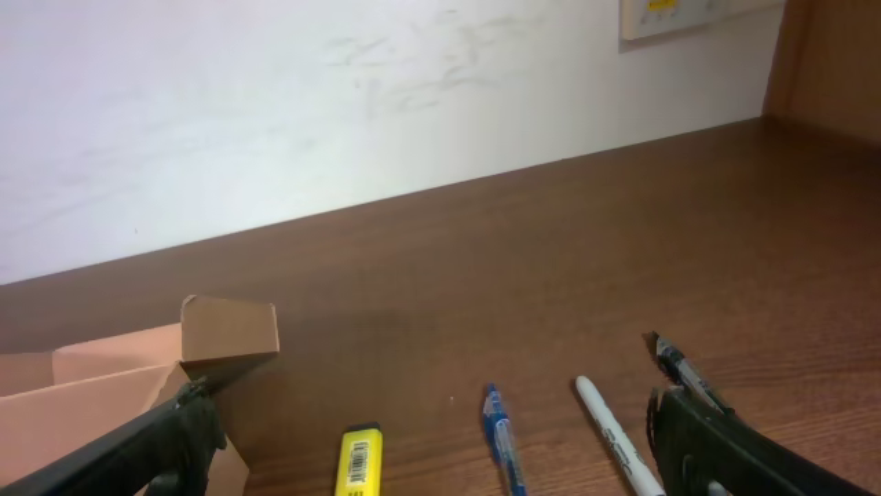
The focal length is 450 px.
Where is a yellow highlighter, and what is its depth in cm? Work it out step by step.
Position in the image: (359, 469)
Endpoints: (340, 458), (380, 461)
Apparent size = √((380 − 340)² + (461 − 458)²) = 40 px
Physical size ≈ 2.4 cm
Depth = focal length × physical size ÷ apparent size = 450 × 2.4 ÷ 40 = 27.0 cm
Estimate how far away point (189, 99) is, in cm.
53.6
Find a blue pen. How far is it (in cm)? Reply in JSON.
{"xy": [497, 425], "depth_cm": 27.6}
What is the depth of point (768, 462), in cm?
6.4
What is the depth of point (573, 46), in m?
0.560
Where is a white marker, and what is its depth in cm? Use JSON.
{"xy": [625, 453], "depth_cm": 24.4}
